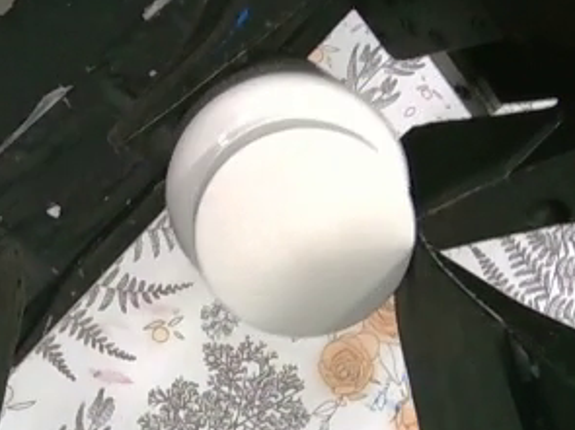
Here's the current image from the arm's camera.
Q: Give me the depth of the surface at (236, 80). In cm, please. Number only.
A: 16
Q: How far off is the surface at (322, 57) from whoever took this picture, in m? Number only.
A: 0.42
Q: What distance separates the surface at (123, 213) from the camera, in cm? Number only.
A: 36
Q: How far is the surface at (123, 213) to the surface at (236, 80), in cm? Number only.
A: 22
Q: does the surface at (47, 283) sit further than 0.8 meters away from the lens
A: nope
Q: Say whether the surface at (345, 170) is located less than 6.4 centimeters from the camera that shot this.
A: nope
